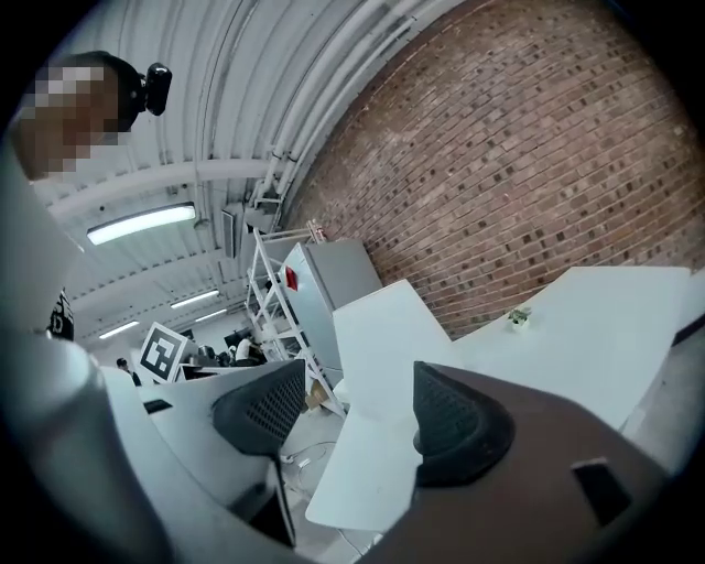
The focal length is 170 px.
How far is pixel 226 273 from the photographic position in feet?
12.31

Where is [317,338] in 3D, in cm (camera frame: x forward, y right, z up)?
(117.6, -26.4, -42.8)

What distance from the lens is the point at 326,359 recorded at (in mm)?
1192

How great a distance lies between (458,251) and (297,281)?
106.3cm

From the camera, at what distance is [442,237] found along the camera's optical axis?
966mm

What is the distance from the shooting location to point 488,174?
664mm

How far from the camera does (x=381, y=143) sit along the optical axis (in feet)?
3.36

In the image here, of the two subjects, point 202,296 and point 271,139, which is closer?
point 271,139

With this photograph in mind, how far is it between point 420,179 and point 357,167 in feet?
1.89

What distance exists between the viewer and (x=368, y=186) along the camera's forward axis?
123.1 cm

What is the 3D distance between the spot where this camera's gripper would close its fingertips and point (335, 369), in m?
1.21

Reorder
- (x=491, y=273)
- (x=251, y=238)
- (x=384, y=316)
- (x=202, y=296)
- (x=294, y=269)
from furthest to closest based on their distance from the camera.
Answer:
1. (x=202, y=296)
2. (x=251, y=238)
3. (x=294, y=269)
4. (x=491, y=273)
5. (x=384, y=316)

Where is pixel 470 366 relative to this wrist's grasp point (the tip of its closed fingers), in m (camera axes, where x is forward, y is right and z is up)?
(0.322, 0.378, -0.218)

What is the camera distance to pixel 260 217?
2.11 metres

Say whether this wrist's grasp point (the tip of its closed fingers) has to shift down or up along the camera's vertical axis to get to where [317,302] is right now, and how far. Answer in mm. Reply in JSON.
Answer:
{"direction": "down", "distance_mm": 81}

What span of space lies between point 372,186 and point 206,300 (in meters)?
5.13

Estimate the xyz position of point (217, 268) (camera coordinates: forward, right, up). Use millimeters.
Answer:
(3260, -3184, 296)

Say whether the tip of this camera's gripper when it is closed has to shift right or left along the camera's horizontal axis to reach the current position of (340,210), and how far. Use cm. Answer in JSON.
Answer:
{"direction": "left", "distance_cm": 11.3}

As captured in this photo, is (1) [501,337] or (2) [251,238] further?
(2) [251,238]

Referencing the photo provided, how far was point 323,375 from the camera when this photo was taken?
1357 millimetres

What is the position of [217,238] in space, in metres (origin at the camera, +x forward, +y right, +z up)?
(2.511, -2.497, 0.779)

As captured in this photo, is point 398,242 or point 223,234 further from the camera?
point 223,234

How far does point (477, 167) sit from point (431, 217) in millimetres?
407

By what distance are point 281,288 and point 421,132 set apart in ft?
5.28

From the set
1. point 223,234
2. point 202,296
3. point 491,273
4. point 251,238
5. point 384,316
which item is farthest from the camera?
point 202,296

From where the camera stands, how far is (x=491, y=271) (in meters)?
0.81

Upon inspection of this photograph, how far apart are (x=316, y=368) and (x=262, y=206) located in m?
2.06
